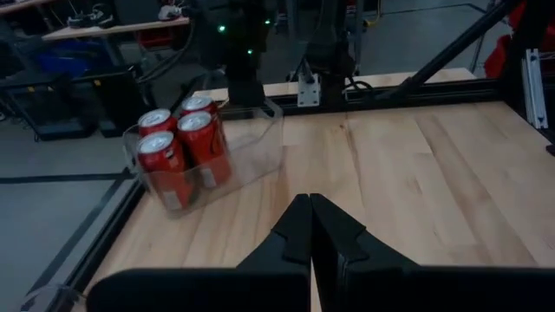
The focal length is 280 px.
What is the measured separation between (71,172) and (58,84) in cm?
78.5

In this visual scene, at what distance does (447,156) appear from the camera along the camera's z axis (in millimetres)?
490

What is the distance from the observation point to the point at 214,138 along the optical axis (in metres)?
0.462

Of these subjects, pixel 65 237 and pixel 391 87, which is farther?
pixel 65 237

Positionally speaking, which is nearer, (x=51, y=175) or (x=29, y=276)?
(x=29, y=276)

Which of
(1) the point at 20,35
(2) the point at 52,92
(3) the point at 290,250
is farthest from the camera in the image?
(1) the point at 20,35

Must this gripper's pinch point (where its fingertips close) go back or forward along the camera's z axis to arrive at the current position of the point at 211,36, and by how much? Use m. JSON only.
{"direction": "forward", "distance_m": 0.270}

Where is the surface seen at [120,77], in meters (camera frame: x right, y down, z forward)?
(-1.279, -0.655, 2.248)

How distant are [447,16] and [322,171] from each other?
14.698ft

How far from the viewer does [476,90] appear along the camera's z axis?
0.617 meters

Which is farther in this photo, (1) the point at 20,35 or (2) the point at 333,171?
(1) the point at 20,35

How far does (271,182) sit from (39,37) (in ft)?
11.543

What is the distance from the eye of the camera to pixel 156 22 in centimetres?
229.7

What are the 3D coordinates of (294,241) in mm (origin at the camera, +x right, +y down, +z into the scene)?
(4, 20, 68)

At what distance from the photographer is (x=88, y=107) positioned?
2.473 m

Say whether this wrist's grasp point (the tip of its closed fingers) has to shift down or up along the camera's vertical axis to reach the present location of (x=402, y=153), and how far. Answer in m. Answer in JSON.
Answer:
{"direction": "up", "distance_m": 0.028}

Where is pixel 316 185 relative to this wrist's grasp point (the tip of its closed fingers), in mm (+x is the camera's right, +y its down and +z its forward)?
(52, 27, 369)

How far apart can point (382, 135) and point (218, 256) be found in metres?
0.383

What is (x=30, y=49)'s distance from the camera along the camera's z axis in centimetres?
280.7

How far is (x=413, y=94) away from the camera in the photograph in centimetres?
62.8

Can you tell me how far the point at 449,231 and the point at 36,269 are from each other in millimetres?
1959

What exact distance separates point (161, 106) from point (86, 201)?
124.4cm

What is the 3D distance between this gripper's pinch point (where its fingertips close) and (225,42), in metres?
0.345

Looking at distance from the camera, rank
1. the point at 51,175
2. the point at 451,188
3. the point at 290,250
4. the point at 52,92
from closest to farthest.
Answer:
1. the point at 290,250
2. the point at 451,188
3. the point at 51,175
4. the point at 52,92

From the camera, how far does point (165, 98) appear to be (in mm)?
2942

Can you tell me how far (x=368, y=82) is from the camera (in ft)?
2.401

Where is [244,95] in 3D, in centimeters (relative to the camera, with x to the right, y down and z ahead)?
(-5.7, -10.5, 46.7)
